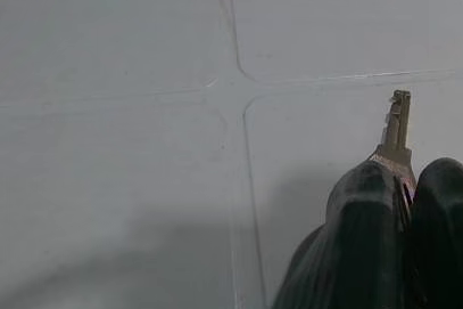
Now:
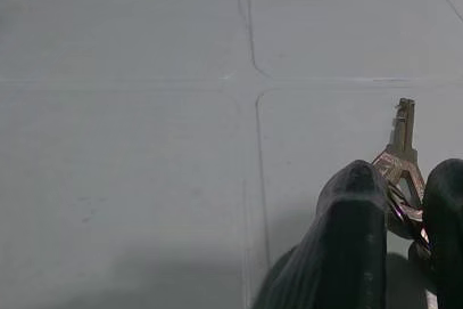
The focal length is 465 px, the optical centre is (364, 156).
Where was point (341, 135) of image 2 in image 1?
[340, 145]
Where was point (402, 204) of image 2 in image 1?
hidden
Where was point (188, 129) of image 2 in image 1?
[168, 152]
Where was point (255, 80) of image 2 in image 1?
[241, 86]
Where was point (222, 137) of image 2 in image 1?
[207, 159]
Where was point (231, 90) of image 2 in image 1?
[215, 101]
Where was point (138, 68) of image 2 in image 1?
[109, 82]
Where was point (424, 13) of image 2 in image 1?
out of view
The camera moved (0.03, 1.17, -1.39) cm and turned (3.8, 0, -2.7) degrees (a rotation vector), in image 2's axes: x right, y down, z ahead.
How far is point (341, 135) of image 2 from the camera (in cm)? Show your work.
Same point in image 1: (340, 145)
Lens distortion: small
With the camera's turn undone = (340, 145) rotated by (-3.8, 0, 2.7) degrees = (340, 175)
Disparity in y = 175 - 135 = 40 px
Pixels from centre = 175 - 156 = 19 px
Depth = (focal length * move down - pixels from centre * move ahead) / disparity = (465 * 1.17 - 19 * (-1.39)) / 40 = (544.05 - (-26.41)) / 40 = 570.46 / 40 = 14.3 cm
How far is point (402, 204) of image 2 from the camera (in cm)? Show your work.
Same point in image 1: hidden, so can't triangulate
Depth by eye: about 13.6 cm
